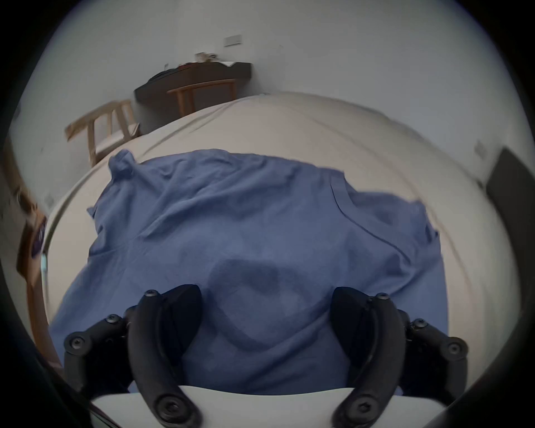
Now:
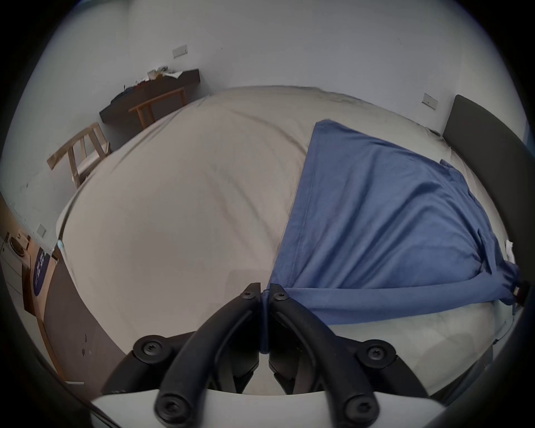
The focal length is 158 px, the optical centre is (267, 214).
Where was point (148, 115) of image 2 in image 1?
[189, 102]
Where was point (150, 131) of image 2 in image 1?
[192, 118]
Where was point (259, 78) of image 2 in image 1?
[319, 88]
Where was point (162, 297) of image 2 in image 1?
out of view
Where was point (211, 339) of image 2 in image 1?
on the gripper
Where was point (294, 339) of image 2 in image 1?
on the gripper
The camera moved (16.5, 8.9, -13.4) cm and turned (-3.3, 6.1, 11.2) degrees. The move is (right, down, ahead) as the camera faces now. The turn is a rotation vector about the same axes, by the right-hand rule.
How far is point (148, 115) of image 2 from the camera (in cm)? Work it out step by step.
Match in image 1: (189, 102)
Lens distortion: too large to triangulate
Depth by eye ≈ 88.8 cm
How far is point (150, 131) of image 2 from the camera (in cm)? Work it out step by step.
Match in image 1: (192, 118)
Lens distortion: too large to triangulate
Depth by eye ≈ 47.0 cm
